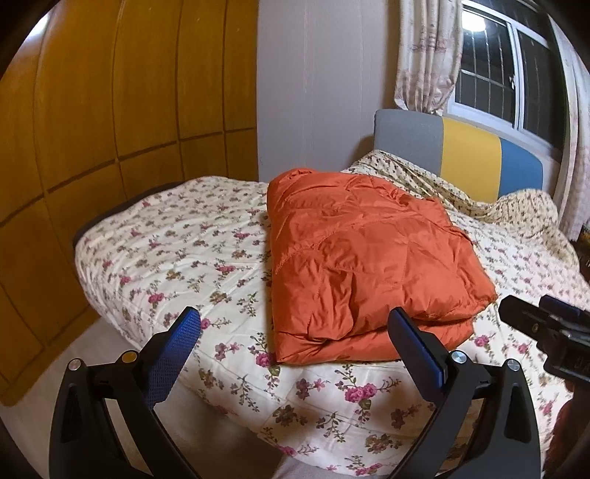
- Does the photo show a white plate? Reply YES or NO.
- NO
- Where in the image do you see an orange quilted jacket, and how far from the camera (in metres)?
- (364, 258), 0.21 m
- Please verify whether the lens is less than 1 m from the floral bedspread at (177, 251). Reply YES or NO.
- YES
